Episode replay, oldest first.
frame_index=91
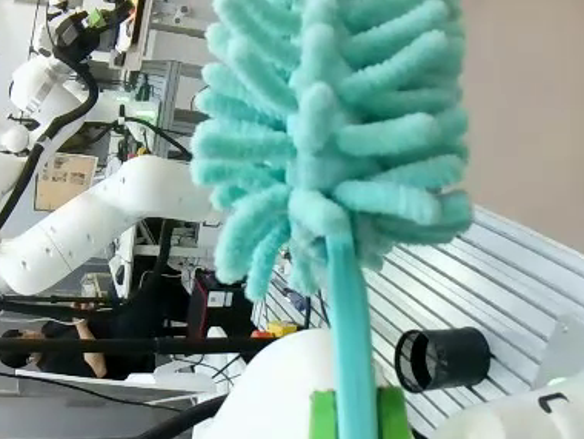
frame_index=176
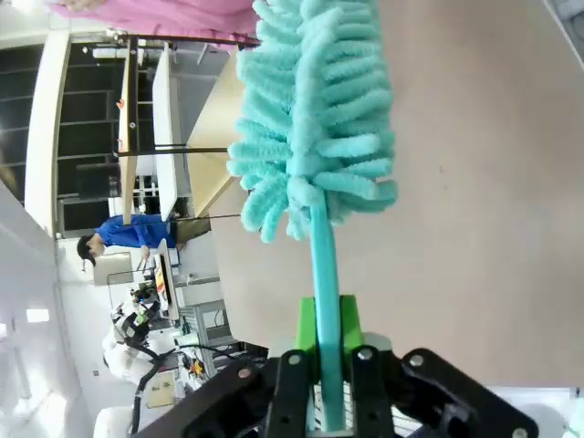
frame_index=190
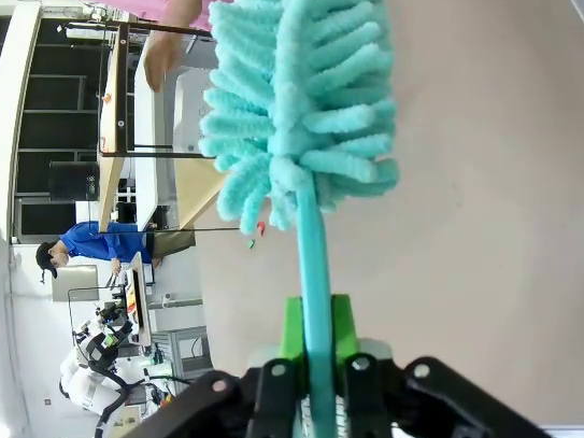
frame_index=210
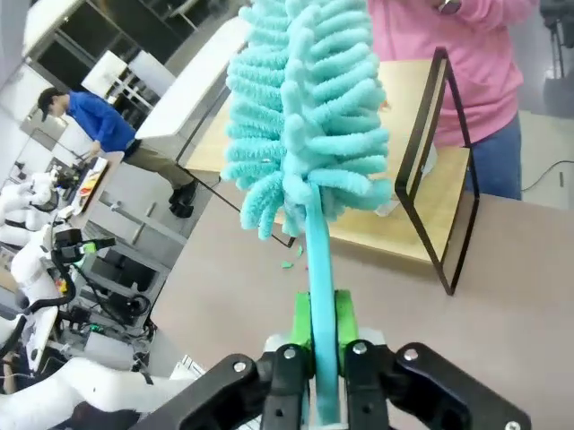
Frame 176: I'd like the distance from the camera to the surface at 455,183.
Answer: 37.3 cm
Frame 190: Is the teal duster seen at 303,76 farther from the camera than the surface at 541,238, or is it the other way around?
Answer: the surface at 541,238
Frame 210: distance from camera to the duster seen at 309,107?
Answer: 13.0 cm
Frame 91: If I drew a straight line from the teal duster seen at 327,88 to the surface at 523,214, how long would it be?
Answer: 41.4 cm
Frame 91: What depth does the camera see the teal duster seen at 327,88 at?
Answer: 13.0 cm
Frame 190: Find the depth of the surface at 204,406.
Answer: 9.0 cm
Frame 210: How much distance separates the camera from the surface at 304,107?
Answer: 12.9 cm
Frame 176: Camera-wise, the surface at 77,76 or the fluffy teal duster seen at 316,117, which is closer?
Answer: the fluffy teal duster seen at 316,117
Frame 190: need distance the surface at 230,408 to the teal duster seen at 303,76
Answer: 10.9 cm
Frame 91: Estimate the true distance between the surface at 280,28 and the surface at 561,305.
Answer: 51.3 cm
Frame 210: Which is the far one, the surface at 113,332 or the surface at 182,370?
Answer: the surface at 113,332
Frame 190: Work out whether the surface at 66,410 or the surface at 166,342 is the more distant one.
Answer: the surface at 66,410
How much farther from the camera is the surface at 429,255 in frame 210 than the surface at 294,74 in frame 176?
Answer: 22.9 cm
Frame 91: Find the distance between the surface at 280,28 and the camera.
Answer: 14.2 cm
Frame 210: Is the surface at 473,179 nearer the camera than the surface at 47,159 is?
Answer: yes
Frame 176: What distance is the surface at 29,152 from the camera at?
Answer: 398.0 cm
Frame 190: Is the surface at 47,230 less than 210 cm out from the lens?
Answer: no
